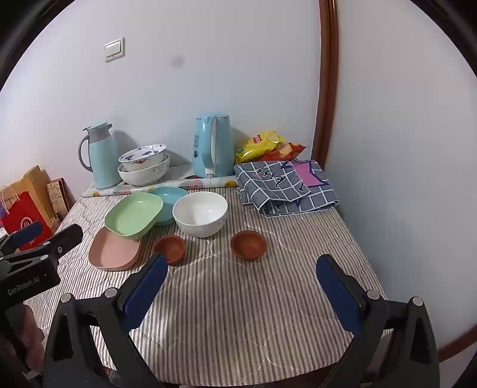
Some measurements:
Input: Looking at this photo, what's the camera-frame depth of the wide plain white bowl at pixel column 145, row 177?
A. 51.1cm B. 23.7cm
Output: A.
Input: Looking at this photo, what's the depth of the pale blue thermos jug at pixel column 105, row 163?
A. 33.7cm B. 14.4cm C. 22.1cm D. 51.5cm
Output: D.
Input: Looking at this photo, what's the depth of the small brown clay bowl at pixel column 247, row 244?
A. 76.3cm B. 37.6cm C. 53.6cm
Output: B.
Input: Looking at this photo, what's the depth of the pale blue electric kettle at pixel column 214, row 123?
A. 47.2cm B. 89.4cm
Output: A.
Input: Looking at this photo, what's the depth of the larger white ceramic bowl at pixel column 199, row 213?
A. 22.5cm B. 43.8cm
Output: B.
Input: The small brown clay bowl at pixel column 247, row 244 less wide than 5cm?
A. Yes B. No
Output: B.
